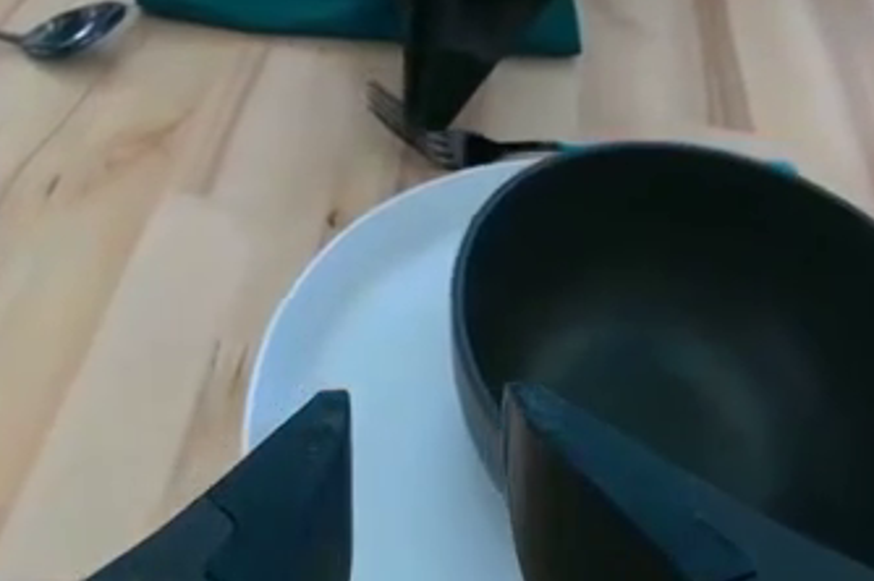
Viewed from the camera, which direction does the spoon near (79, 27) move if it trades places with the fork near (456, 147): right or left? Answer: right
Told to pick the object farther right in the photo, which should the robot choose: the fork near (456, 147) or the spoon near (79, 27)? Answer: the fork
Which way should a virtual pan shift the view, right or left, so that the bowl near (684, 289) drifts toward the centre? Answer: right
